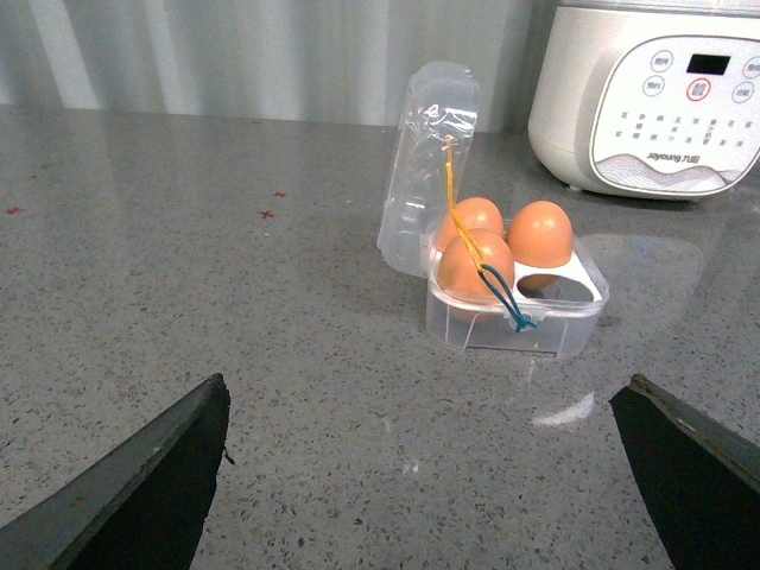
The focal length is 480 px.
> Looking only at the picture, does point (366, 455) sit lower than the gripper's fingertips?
yes
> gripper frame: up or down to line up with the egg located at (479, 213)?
down
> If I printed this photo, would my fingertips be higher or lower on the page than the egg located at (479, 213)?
lower
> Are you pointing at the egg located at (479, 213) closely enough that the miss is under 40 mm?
no
